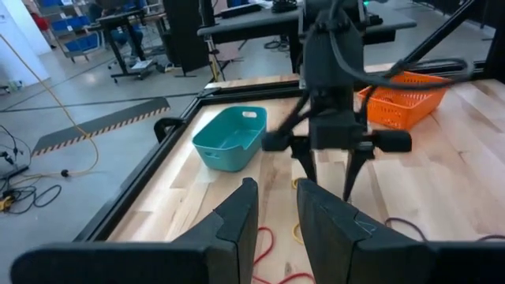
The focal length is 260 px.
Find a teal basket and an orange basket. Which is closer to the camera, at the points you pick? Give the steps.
Teal basket: pixel (241, 125), depth ≈ 57.4 cm
Orange basket: pixel (398, 107), depth ≈ 45.2 cm
Depths: 45.2 < 57.4
Answer: orange basket
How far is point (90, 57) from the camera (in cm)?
580.9
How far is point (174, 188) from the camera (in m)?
0.46
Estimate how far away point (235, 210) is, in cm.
7.5
